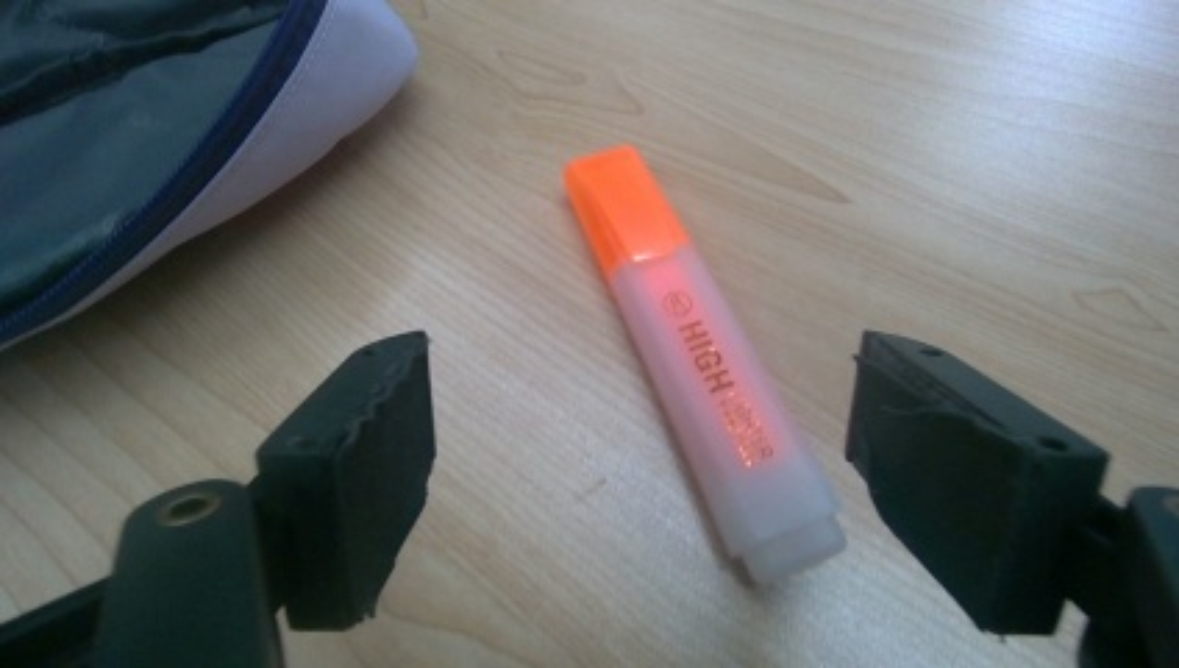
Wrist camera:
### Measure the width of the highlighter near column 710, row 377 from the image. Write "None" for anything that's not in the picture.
2.4 cm

